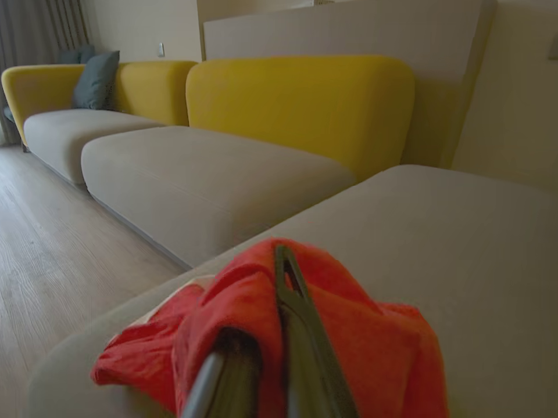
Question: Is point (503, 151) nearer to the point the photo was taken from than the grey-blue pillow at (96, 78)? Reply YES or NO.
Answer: YES

